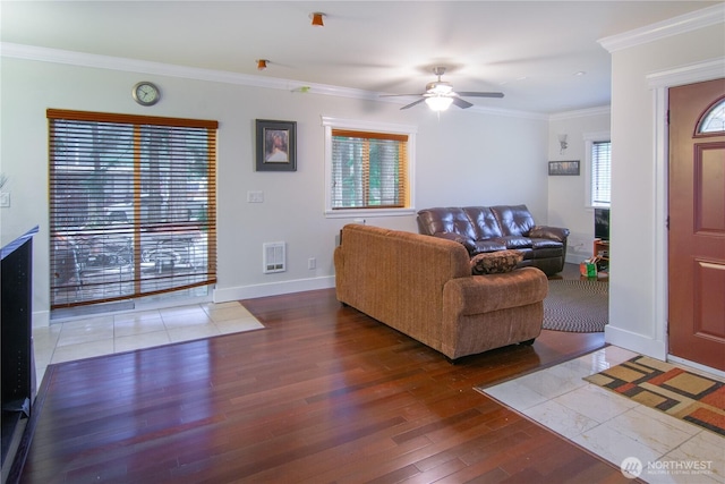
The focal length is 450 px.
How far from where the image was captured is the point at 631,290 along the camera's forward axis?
3.47m

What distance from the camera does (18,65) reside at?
154 inches

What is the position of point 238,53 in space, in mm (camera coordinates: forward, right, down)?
(4090, -1136, -1722)

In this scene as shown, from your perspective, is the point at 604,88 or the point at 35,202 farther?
the point at 604,88

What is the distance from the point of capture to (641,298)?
11.1 feet

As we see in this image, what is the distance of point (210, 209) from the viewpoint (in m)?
4.85

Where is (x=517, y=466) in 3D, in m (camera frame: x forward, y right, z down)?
(2.03, 0.70, 1.02)

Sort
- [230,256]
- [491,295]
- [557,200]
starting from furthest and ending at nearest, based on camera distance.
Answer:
[557,200]
[230,256]
[491,295]

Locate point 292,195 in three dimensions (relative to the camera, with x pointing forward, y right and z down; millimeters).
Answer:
(5316, -829, -553)

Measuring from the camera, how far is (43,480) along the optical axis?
6.37 feet

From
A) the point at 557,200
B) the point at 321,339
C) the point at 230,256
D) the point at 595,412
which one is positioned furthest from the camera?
the point at 557,200

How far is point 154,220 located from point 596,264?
5.62 metres

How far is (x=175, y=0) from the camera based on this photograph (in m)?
2.93

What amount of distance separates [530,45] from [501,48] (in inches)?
9.5

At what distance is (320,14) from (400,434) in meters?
2.76

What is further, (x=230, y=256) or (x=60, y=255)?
(x=230, y=256)

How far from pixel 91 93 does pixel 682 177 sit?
499 cm

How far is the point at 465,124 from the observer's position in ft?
22.0

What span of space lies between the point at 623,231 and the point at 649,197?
0.32 metres

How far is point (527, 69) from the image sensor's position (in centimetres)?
462

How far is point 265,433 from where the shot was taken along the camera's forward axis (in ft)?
7.56

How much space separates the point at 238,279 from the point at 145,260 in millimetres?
984
